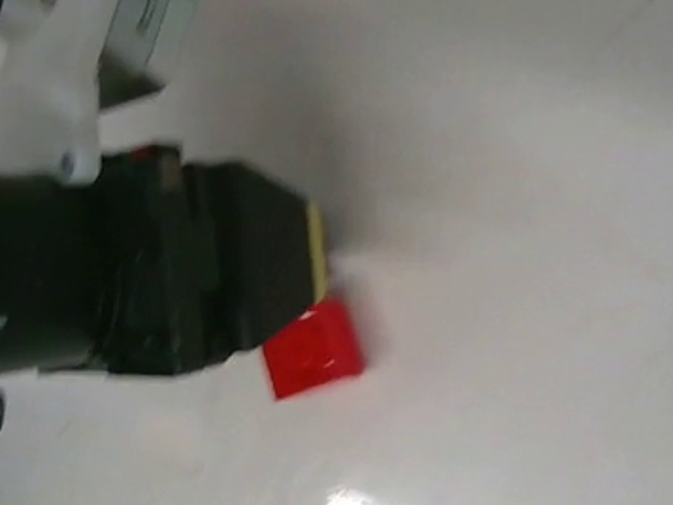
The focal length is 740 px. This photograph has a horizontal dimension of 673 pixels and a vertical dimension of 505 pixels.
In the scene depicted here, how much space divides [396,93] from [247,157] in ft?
0.24

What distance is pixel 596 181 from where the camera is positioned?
25.4 centimetres

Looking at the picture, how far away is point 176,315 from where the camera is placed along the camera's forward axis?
0.20 m

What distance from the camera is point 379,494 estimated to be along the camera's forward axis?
28.7cm

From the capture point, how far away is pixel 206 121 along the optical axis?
1.133 feet

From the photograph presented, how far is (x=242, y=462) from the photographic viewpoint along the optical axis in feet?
1.06

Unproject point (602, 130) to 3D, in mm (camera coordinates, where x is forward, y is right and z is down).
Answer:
(255, 92, -42)

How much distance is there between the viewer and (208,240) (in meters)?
0.21

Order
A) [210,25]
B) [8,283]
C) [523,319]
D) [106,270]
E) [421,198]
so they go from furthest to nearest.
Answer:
[210,25] → [421,198] → [523,319] → [106,270] → [8,283]

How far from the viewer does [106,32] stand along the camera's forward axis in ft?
0.71

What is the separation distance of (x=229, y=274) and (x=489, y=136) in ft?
0.37

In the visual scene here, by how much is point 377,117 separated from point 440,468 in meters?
0.14

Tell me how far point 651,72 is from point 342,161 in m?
0.12

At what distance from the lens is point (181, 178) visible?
211 mm

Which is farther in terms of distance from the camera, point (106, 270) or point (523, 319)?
point (523, 319)

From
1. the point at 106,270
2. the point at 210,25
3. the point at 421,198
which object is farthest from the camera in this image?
the point at 210,25

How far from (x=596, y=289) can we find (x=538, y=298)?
0.068ft

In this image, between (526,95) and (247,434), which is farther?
(247,434)

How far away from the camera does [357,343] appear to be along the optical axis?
0.30m

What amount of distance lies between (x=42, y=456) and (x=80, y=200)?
23.1 centimetres

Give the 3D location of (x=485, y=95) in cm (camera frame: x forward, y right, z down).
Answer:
(27.8, 5.5, -5.8)

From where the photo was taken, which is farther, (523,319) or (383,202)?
(383,202)

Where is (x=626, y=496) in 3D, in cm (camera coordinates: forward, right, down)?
(24.0, 9.9, 8.3)
